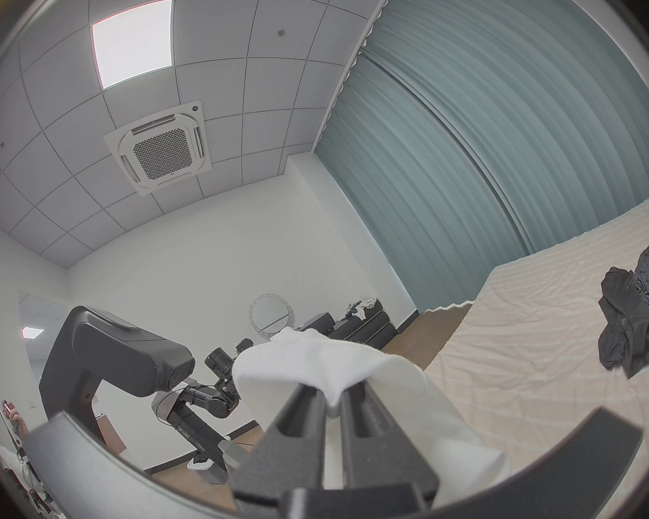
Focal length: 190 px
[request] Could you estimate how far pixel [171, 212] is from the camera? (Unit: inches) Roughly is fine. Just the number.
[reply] 88
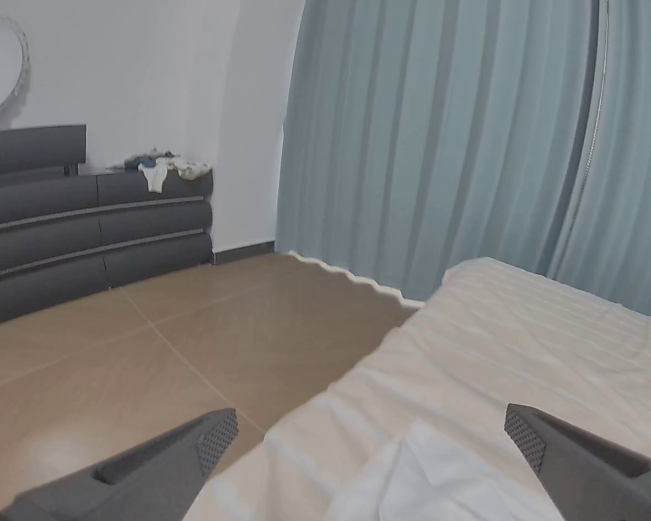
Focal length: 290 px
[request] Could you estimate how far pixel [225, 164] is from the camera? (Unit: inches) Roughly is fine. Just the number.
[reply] 60
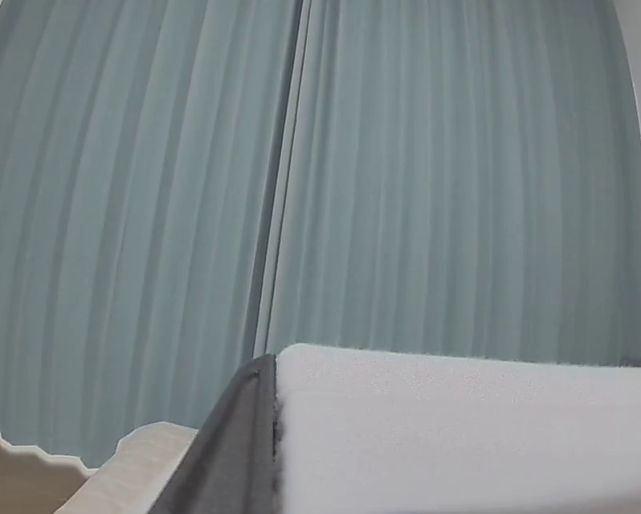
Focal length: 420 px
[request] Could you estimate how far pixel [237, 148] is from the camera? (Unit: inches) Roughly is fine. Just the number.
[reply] 63
